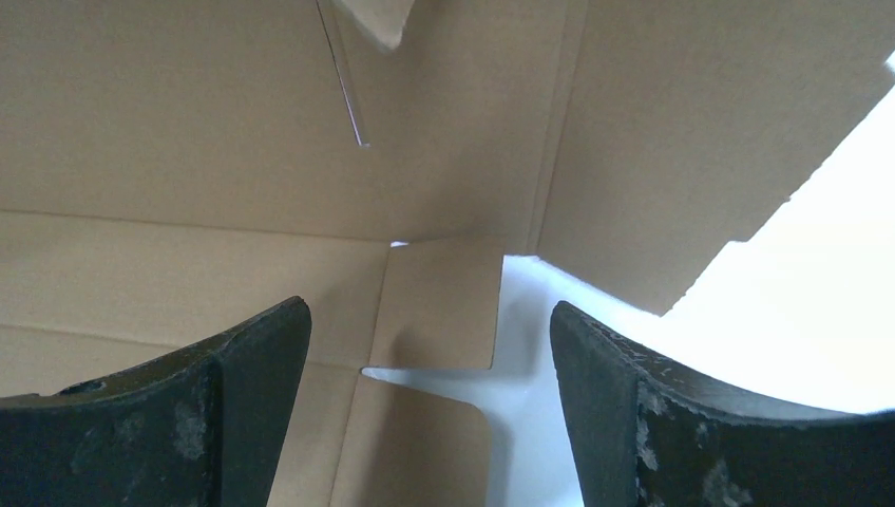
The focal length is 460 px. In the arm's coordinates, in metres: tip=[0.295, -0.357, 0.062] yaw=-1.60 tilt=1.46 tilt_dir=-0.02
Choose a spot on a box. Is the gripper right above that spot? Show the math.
Box: pixel (601, 132)
Going straight down, the gripper lands at: (432, 352)
Gap right in the picture ~ 0.052 m
Gap up in the picture ~ 0.038 m
Picture right, in the arm's axes = (cos(yaw), sin(yaw)) = (cos(-1.60), sin(-1.60)) = (-0.029, -1.000)
Picture up, in the arm's axes = (-sin(yaw), cos(yaw)) = (1.000, -0.029)
Move = gap right * picture right + gap up * picture up = 0.052 * (-0.029, -1.000) + 0.038 * (1.000, -0.029) = (0.036, -0.053) m
New position = tip + move = (0.295, -0.357) + (0.036, -0.053) = (0.331, -0.410) m
Length of the move = sqrt(0.036**2 + (-0.053)**2) = 0.064 m
Lined up (within 0.02 m)? 0.064 >= 0.02, so no
